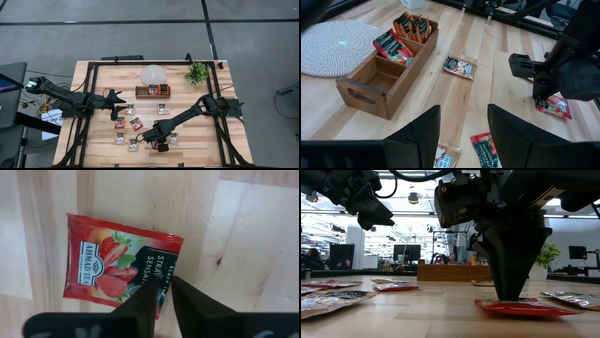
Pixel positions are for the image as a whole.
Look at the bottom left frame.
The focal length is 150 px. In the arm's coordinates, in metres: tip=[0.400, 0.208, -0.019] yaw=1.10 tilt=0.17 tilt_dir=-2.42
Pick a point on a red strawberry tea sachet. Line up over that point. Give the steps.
Red strawberry tea sachet: at (116, 271)
Spot straight below the gripper: (164, 280)
Gap right in the picture ≈ -0.027 m
Gap up in the picture ≈ 0.015 m
Picture right, in the arm's axes = (cos(yaw), sin(yaw)) = (cos(1.10), sin(1.10)) = (0.454, 0.891)
Picture up, in the arm's axes = (-sin(yaw), cos(yaw)) = (-0.891, 0.454)
Move = gap right × picture right + gap up × picture up = -0.027 × (0.454, 0.891) + 0.015 × (-0.891, 0.454) = (-0.026, -0.017) m
New position = tip + move = (0.400, 0.208) + (-0.026, -0.017) = (0.374, 0.191) m
Distance to move = √((-0.026)² + (-0.017)²) = 0.031 m
Lined up already (within 0.02 m)? 0.031 ≥ 0.02, so no
